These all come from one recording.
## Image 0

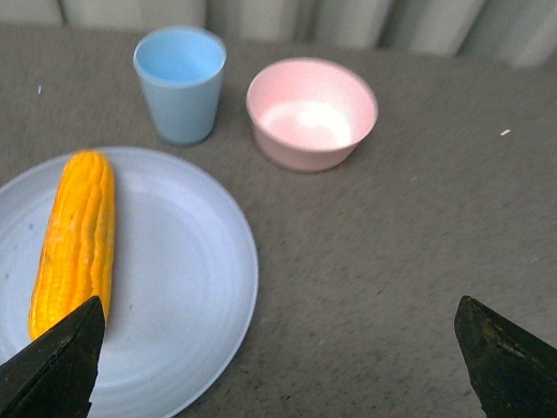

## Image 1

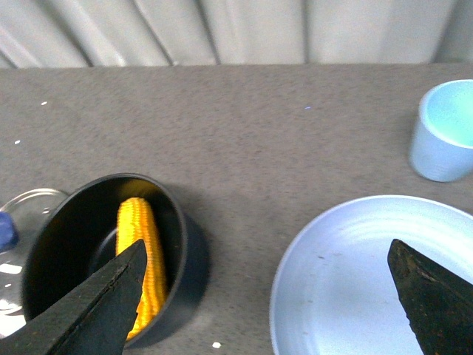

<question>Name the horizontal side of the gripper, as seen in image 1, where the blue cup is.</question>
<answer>right</answer>
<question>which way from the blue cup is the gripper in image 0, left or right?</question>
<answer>right</answer>
